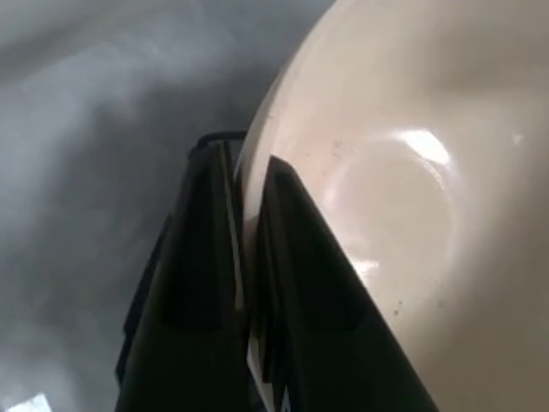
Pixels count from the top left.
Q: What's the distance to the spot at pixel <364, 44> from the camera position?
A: It's roughly 143 millimeters from the lens.
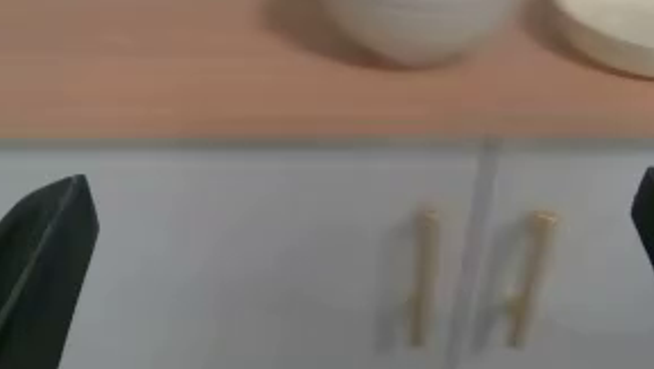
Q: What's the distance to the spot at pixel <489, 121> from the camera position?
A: It's roughly 455 millimeters from the lens.
